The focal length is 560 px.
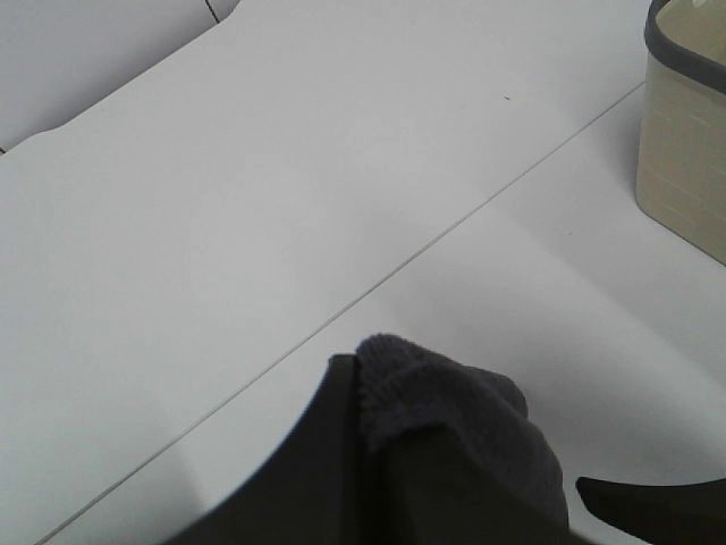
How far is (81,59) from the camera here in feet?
2.842

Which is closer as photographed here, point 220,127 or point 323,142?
point 323,142

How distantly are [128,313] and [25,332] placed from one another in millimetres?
141

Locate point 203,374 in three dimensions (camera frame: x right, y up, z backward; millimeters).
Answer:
(-163, -131, -584)

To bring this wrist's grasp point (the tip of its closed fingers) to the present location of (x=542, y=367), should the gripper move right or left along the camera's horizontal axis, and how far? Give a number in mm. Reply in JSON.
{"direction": "right", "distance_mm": 160}

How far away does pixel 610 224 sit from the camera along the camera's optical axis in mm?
546

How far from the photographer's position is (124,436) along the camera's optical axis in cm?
57.1

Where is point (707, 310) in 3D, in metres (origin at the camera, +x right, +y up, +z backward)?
(0.294, -0.053, -0.480)

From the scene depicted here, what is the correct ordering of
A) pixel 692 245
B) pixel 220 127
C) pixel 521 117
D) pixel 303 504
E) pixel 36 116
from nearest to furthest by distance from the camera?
pixel 303 504 < pixel 692 245 < pixel 521 117 < pixel 220 127 < pixel 36 116

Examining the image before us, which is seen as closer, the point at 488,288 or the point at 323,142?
the point at 488,288

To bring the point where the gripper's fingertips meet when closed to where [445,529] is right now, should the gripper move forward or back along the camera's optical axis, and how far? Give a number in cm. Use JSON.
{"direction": "back", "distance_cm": 6.0}

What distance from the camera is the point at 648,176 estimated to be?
498 millimetres

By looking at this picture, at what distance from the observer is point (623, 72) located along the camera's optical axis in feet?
2.087

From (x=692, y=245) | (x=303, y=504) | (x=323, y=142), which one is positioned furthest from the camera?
(x=323, y=142)

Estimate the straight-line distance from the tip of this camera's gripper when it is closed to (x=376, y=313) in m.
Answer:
0.446

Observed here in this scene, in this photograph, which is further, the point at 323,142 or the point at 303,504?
the point at 323,142

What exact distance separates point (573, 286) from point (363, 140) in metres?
0.308

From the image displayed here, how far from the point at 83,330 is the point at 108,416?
120 millimetres

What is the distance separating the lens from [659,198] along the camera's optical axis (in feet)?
1.656

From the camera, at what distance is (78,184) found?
2.615ft

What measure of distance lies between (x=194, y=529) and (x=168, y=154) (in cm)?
77.5

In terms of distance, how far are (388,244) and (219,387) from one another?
0.750ft

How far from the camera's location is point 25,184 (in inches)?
32.69

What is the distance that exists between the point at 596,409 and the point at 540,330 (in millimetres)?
80

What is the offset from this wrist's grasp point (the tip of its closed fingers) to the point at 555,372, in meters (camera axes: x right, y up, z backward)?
(0.169, -0.077, -0.367)

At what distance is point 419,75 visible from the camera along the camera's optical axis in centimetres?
72.4

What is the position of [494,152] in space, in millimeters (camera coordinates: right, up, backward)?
(149, 106, -628)
